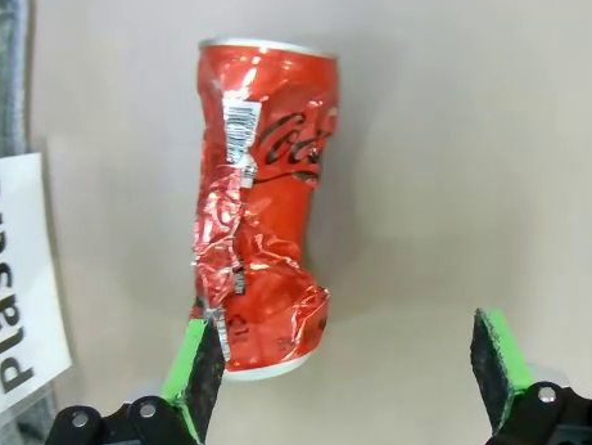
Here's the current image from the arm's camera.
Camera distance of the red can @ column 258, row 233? The camera is 0.160 meters from the red can @ column 258, row 233.
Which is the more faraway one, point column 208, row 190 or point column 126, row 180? Point column 126, row 180, by depth.
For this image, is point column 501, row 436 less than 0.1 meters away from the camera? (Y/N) Y
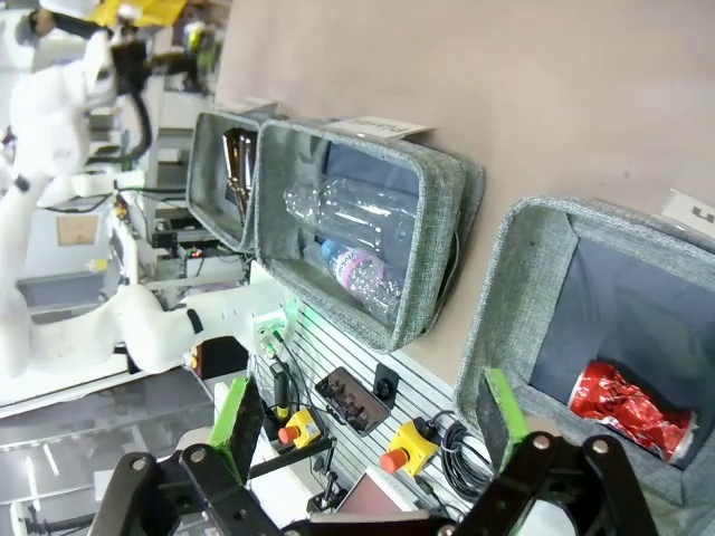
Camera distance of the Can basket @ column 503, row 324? The camera is 0.374 meters from the Can basket @ column 503, row 324.
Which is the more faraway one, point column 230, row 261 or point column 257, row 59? Point column 230, row 261, by depth.
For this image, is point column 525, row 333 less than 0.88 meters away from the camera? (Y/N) Y
